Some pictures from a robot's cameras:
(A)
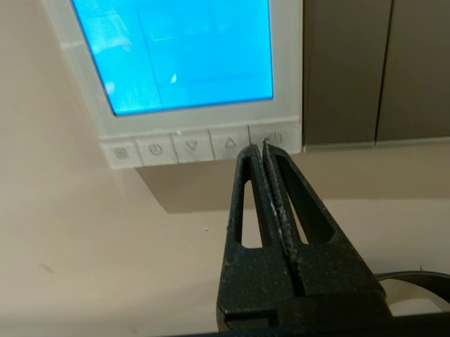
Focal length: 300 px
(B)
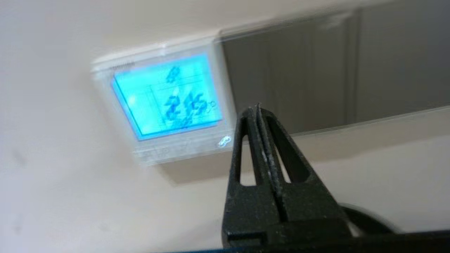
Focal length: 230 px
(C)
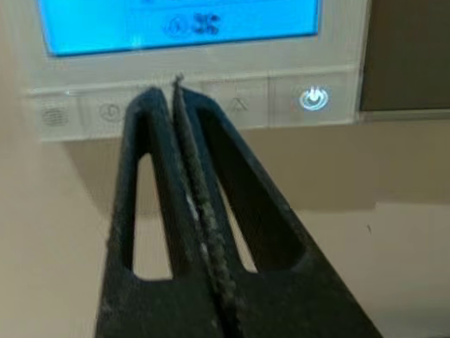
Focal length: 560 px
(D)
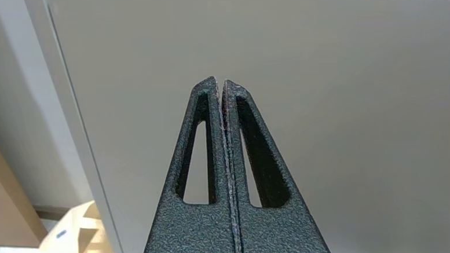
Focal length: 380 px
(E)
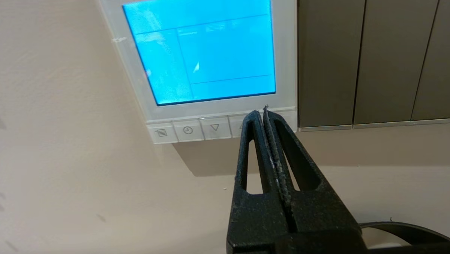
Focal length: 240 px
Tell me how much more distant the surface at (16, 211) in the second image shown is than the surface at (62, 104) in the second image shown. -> Roughly 0.056 metres
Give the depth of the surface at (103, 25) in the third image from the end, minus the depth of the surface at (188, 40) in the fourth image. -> -0.112 metres
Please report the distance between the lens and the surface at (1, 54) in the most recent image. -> Roughly 0.142 metres
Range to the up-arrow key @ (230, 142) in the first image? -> Roughly 0.122 metres
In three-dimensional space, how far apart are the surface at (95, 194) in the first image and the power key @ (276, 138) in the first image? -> Roughly 0.107 metres
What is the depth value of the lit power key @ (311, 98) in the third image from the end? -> Roughly 0.141 metres
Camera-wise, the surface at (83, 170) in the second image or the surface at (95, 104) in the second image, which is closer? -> The surface at (95, 104) in the second image
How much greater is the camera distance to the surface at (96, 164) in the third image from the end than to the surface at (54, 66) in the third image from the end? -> Roughly 0.039 metres
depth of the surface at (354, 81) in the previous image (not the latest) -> Roughly 0.255 metres
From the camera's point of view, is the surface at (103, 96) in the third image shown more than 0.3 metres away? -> No
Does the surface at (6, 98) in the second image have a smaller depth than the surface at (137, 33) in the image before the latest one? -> Yes
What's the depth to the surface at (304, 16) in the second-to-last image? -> Roughly 0.221 metres
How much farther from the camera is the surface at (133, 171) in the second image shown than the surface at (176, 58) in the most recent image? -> 0.099 metres
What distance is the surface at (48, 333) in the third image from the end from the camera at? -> Roughly 0.216 metres
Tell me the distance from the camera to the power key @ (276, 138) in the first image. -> Roughly 0.118 metres
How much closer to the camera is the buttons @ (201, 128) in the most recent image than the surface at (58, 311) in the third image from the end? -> 0.075 metres
